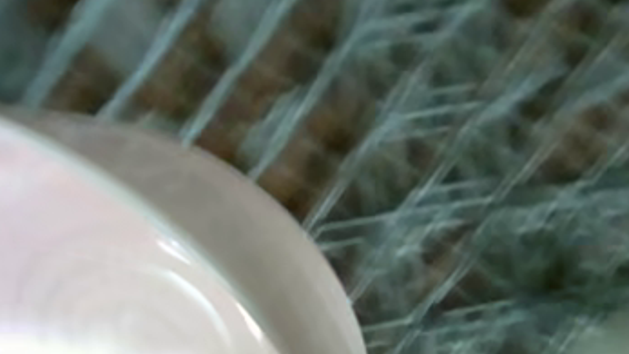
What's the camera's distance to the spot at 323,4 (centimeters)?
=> 31.1 centimeters
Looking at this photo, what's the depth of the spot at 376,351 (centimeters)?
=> 30.0 centimeters
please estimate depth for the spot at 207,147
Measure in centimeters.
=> 30.6 centimeters
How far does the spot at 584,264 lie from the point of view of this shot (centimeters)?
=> 30.2 centimeters
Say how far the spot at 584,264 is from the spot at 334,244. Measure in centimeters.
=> 13.6 centimeters
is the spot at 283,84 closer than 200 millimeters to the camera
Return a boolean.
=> False
